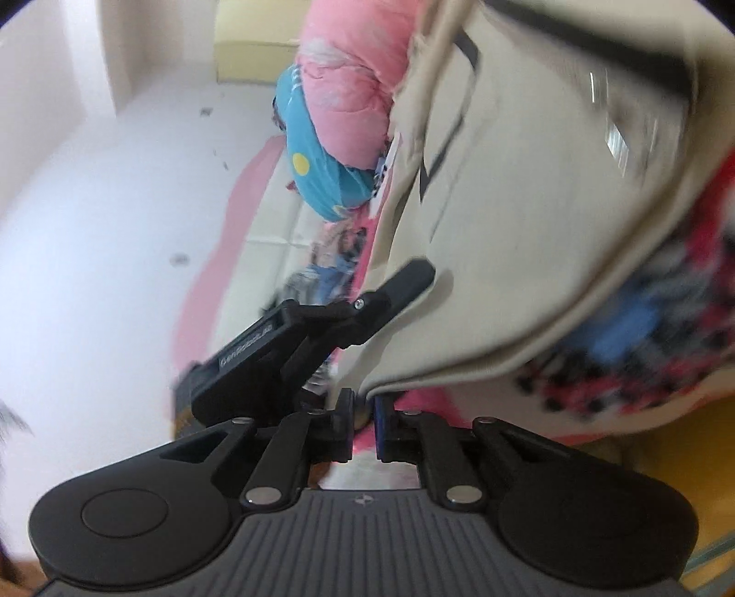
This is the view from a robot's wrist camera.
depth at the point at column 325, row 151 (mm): 627
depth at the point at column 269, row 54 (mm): 1705
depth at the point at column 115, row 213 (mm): 1323
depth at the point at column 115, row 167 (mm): 1434
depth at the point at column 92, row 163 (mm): 1429
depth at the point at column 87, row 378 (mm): 1003
